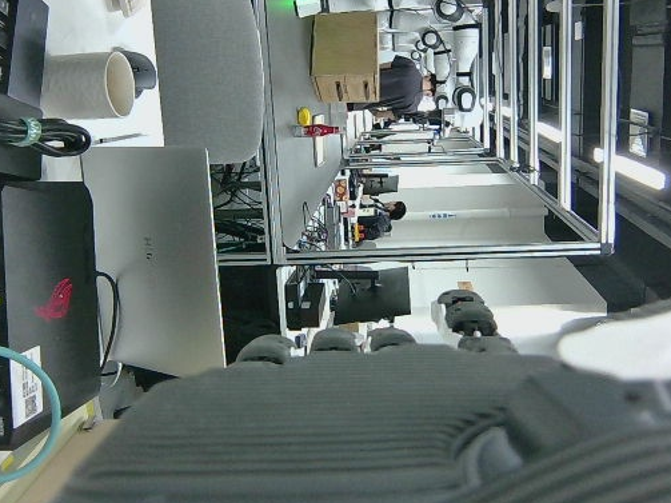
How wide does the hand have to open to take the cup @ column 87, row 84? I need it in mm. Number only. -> 108
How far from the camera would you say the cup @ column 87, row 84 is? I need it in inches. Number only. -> 30
